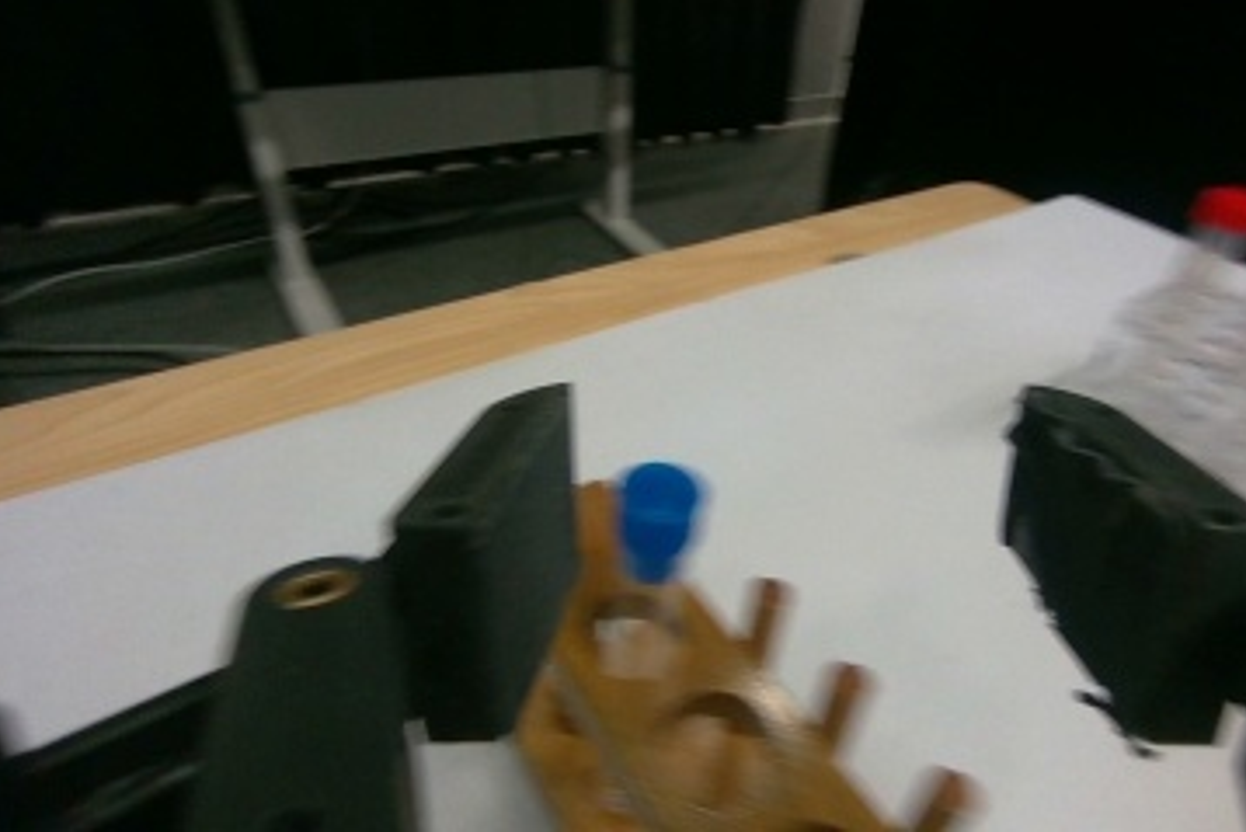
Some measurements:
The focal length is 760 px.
A gripper closing on the blue cap needs an opening of about 1.3 centimetres.
The distance between the lens and the blue cap is 14.1 centimetres.
